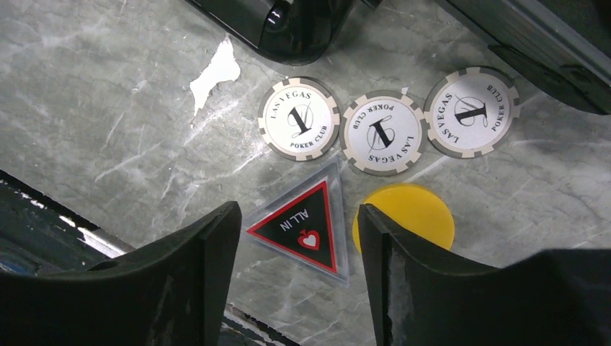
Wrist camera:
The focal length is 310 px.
[request] Follow the gripper's pointing line: does it get within 20 mm of the yellow disc? Format: JSON
[reply] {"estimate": false}
